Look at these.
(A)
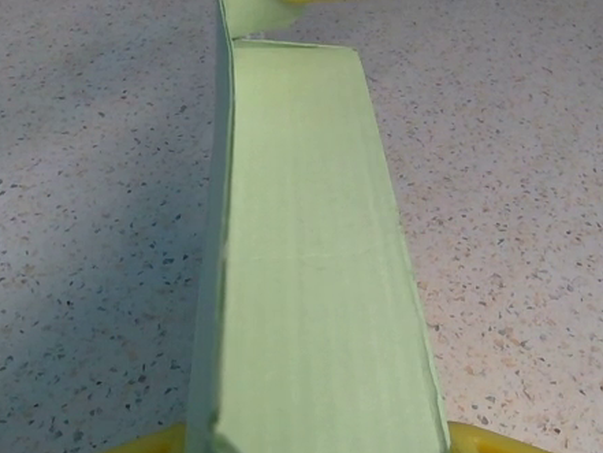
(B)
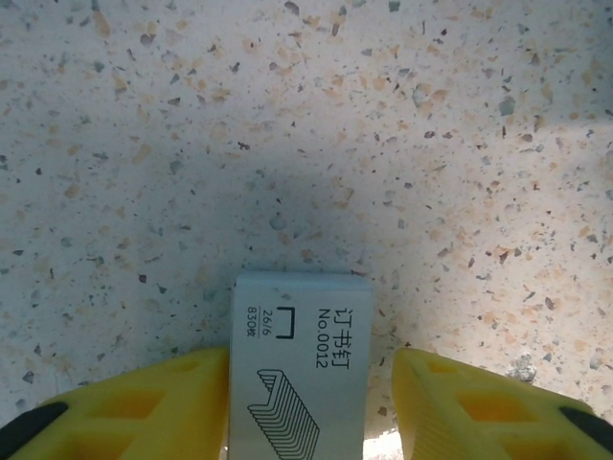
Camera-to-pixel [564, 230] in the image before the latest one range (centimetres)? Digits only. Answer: 26.6
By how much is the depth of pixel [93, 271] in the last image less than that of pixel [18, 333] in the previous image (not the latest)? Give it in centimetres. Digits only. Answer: 12.1
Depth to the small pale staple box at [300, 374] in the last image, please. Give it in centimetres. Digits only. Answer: 8.1
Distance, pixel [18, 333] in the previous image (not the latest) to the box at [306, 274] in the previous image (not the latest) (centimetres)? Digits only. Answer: 16.5
